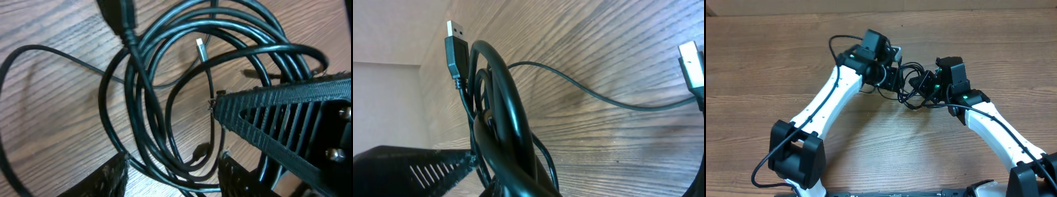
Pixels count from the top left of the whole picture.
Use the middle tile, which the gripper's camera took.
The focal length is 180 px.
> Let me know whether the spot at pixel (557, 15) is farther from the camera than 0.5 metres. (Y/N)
N
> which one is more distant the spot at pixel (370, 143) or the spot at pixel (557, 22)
the spot at pixel (370, 143)
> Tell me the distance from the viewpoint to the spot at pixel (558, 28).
0.234 metres
